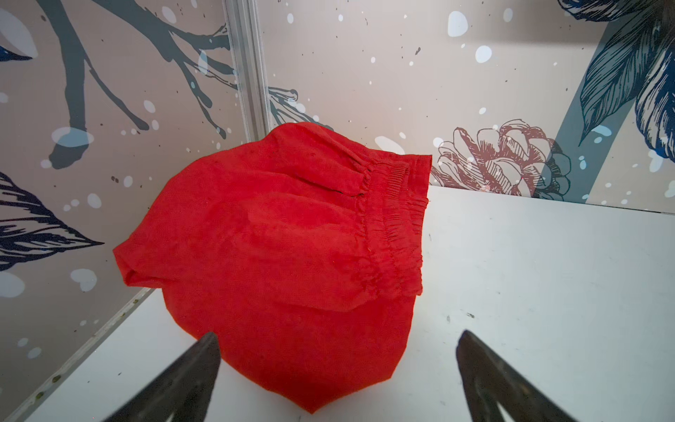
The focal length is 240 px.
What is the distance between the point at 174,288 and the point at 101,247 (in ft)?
0.449

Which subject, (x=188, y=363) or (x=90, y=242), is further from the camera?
(x=90, y=242)

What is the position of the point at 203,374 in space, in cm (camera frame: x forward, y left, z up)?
(8.3, 4.7, -5.5)

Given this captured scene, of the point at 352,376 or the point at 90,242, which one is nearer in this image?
the point at 352,376

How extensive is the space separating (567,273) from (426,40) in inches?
14.40

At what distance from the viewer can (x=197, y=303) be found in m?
0.193

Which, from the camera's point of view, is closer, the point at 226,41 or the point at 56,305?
the point at 56,305

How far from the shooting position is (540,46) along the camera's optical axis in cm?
36.1

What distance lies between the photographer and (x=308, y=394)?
169mm

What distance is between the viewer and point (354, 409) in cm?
17.4

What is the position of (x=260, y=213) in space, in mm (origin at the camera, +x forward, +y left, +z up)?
(214, 68, -6)

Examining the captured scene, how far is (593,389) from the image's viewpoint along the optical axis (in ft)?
0.604

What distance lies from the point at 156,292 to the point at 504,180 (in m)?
0.570

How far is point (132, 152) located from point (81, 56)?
92 mm

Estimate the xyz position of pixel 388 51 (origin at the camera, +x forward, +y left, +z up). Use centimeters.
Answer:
(40.4, -9.0, 24.6)

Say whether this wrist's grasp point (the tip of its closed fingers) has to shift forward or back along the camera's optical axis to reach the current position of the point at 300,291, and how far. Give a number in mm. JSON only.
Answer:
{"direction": "forward", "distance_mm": 78}

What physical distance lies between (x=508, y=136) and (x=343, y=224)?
0.393 meters

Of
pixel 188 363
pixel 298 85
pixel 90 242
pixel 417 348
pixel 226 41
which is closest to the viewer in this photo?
pixel 188 363

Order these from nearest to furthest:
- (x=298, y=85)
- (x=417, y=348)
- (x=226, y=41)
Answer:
1. (x=417, y=348)
2. (x=226, y=41)
3. (x=298, y=85)

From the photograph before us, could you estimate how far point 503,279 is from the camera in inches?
10.64

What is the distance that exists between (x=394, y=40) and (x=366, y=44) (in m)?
0.047

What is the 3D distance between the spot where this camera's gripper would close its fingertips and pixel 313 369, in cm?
9.9

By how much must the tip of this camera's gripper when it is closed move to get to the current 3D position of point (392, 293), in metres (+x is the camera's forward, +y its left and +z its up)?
(0.086, -0.043, -0.011)

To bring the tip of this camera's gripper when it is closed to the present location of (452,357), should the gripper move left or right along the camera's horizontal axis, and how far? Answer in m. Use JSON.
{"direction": "right", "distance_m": 0.101}

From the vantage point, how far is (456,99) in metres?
0.417

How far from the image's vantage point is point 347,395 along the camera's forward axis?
7.10 inches

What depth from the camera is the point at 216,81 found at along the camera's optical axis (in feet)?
1.272
